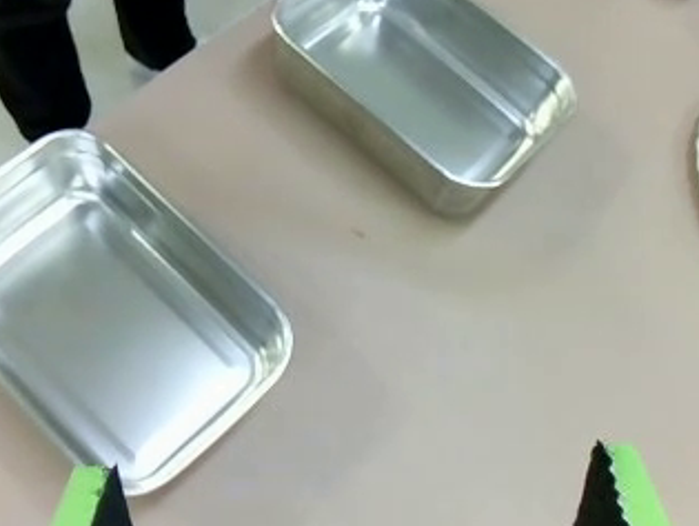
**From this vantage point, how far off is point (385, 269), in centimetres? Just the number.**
48.5

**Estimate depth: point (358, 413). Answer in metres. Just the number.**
0.446

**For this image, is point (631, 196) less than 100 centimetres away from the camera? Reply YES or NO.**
YES

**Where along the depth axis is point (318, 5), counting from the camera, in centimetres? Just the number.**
51.8

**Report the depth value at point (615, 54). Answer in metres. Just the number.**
0.605

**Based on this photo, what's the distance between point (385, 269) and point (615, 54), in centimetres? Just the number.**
28.3

